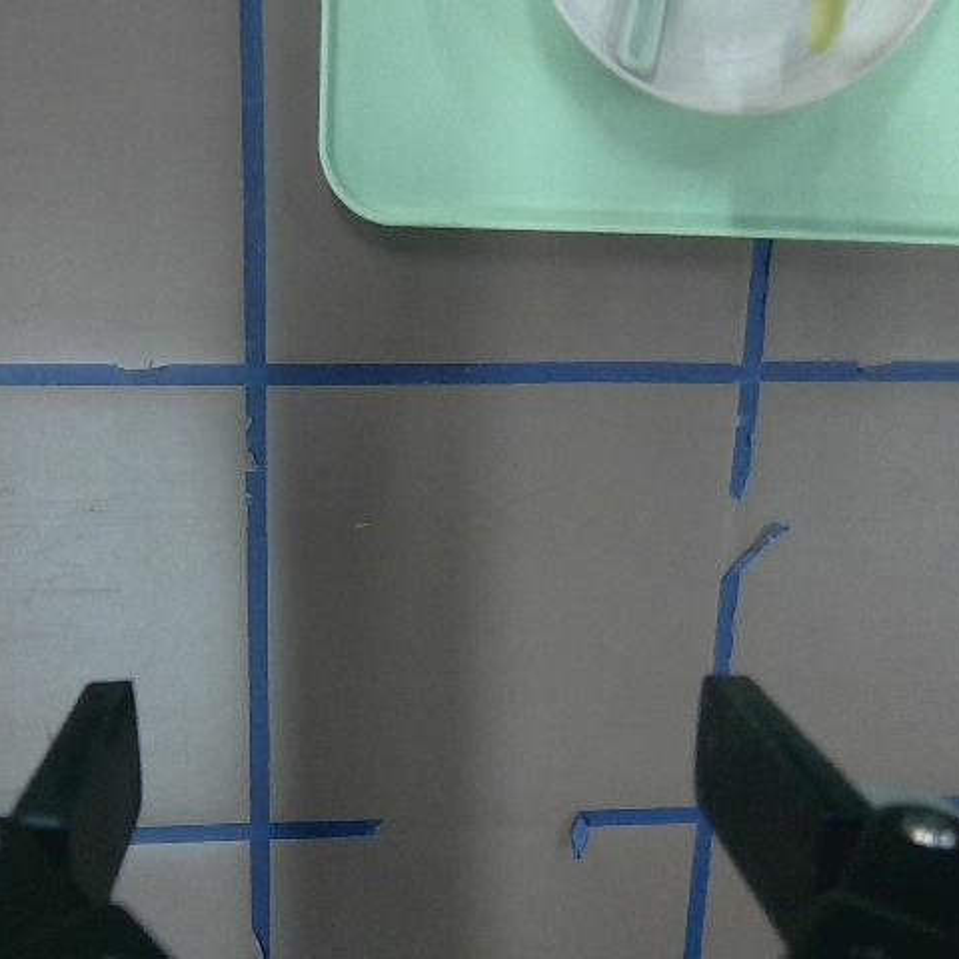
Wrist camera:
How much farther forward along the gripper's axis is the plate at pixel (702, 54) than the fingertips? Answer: 29.4 cm
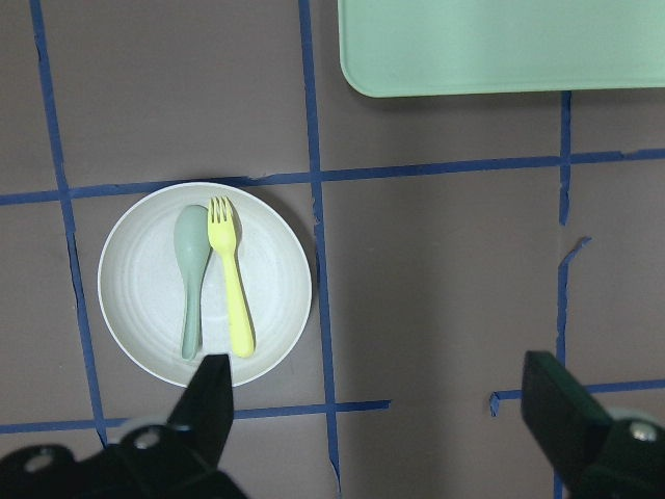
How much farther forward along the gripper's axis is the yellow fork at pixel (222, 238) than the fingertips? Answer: 28.7 cm
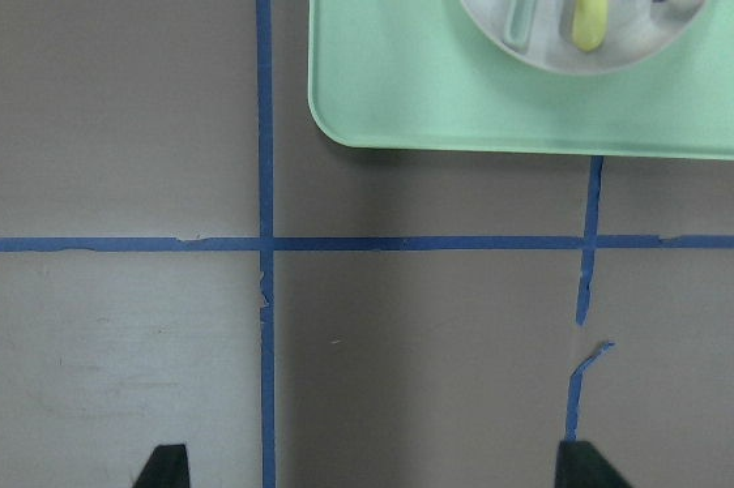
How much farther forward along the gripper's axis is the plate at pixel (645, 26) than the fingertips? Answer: 29.2 cm
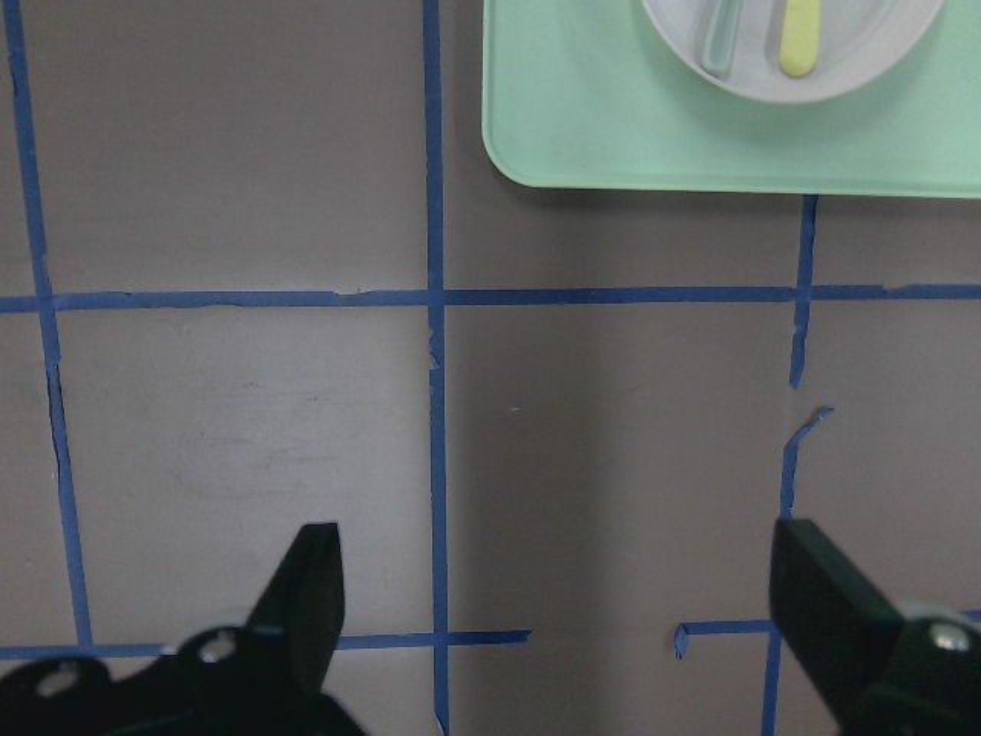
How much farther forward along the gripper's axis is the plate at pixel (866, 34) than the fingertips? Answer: 31.2 cm
